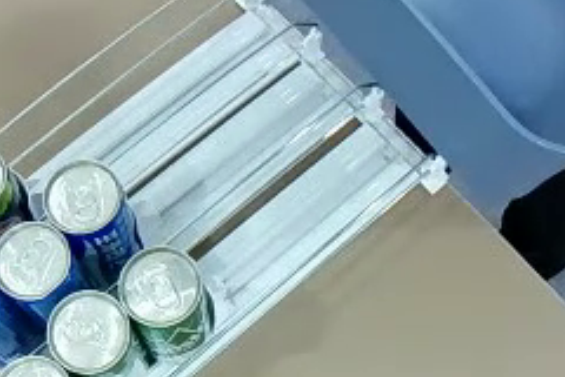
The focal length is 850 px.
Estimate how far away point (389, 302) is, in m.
0.658
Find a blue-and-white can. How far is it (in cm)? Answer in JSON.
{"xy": [90, 208], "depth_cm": 52.9}
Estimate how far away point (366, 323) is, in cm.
65.4
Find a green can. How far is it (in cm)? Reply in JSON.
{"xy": [163, 295], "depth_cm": 51.4}
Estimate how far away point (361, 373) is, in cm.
64.6
